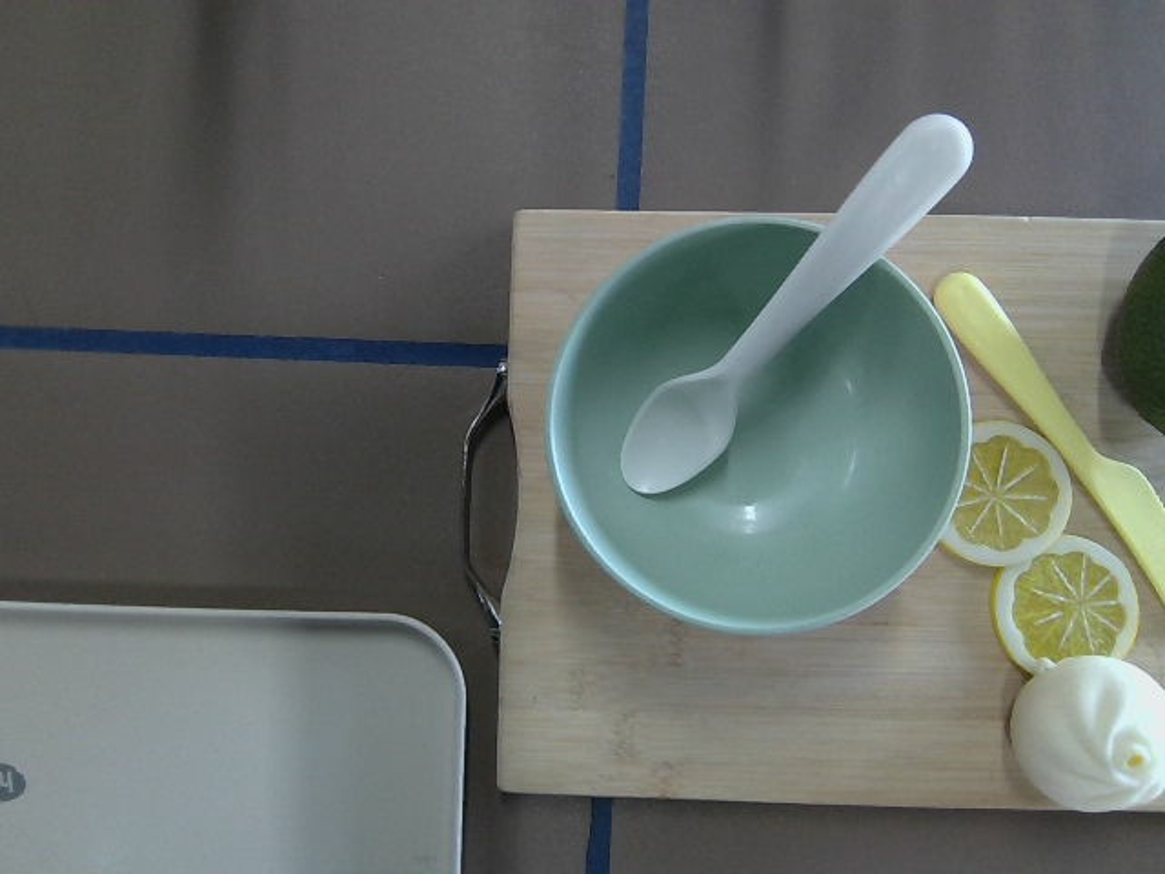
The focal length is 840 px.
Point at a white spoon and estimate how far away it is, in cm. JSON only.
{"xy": [803, 301], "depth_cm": 27.8}
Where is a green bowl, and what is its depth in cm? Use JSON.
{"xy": [821, 472], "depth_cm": 31.6}
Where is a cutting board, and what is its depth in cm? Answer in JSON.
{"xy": [729, 729], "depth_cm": 33.9}
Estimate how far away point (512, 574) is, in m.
0.344
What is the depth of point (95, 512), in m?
0.365
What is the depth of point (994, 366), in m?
0.343
